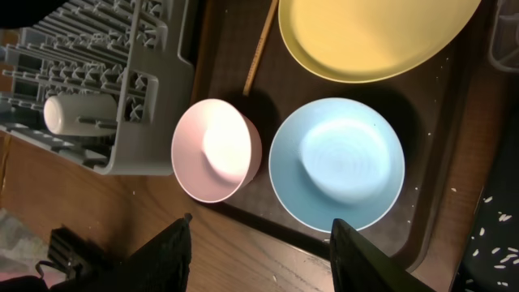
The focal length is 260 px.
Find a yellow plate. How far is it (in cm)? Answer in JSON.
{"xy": [358, 40], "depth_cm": 26.9}
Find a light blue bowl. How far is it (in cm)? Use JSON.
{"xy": [337, 165], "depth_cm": 27.2}
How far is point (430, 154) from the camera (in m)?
0.234
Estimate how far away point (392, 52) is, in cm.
25.2
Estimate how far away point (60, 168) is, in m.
0.575
